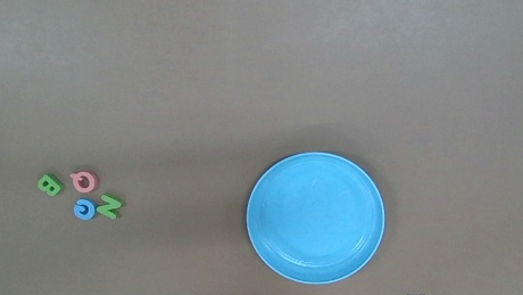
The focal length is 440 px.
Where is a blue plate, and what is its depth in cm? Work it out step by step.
Pixel: (316, 216)
Edge pixels: (247, 218), (383, 218)
Span in pixels = 383 - 247 = 136 px
Physical span ≈ 19.6 cm
Depth = focal length * physical span / span in pixels = 440 * 19.6 / 136 = 63.4 cm
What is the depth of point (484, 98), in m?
0.616
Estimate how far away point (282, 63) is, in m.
0.617
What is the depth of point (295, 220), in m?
0.650
